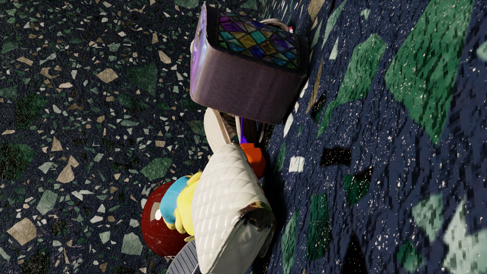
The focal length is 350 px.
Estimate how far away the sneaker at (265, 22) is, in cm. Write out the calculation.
Edges: (190, 47), (291, 27)
Real size parallel to the image plane ≈ 25.9 cm
Apparent size = √((291 - 190)² + (47 - 27)²) = 103 px
Depth = focal length × real size / apparent size = 350 × 25.9 / 103 = 88.0 cm
